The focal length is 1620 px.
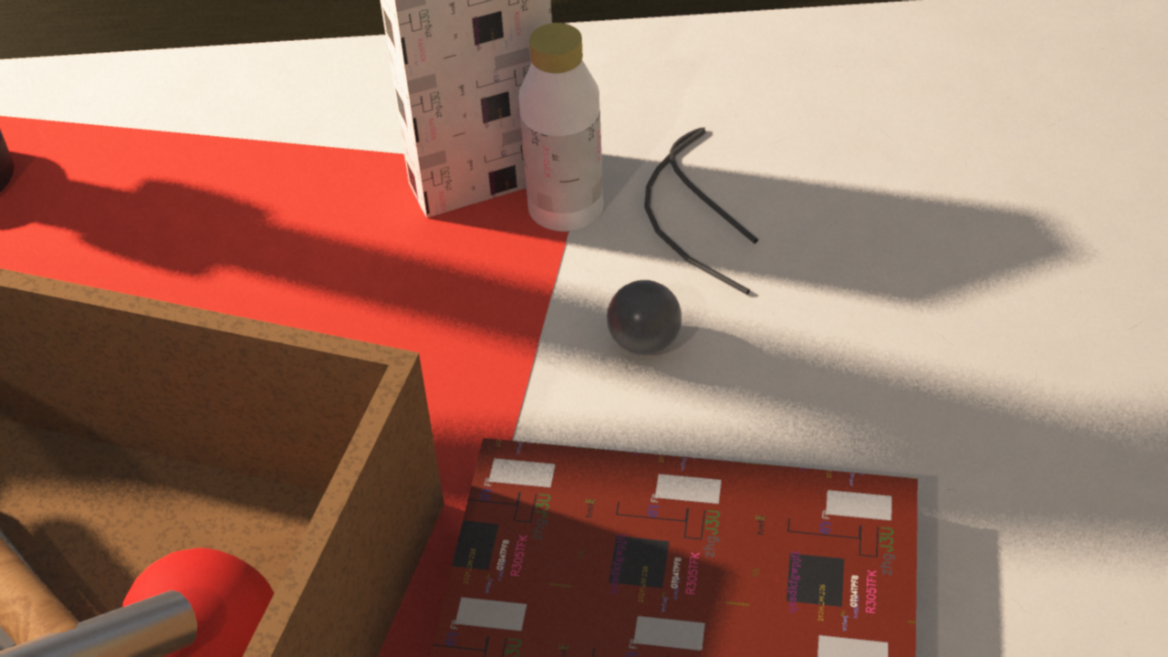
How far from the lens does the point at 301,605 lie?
2.239 feet

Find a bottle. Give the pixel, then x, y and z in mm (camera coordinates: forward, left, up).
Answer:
(561,131), at (939, 13, 114)

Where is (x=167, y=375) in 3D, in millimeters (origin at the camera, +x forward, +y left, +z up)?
(826, 213, -24)

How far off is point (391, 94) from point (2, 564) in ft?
1.62

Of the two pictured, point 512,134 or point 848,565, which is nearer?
point 848,565

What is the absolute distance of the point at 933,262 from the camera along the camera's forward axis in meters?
0.97

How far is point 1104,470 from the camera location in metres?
0.86

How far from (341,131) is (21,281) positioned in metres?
0.30

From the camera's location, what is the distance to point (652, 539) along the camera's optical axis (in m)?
0.81

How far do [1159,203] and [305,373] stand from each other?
0.54 m

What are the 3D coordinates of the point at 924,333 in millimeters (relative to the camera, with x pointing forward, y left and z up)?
(930, -196, -3)

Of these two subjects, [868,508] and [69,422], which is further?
[69,422]

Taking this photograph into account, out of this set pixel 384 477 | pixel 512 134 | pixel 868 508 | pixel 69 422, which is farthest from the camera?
pixel 512 134

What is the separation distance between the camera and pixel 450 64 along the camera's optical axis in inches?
36.79

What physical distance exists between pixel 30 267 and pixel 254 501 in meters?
0.25

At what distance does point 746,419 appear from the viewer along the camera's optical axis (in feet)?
2.92

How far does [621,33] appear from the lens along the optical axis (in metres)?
1.13

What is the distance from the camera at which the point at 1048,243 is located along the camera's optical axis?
3.202 ft
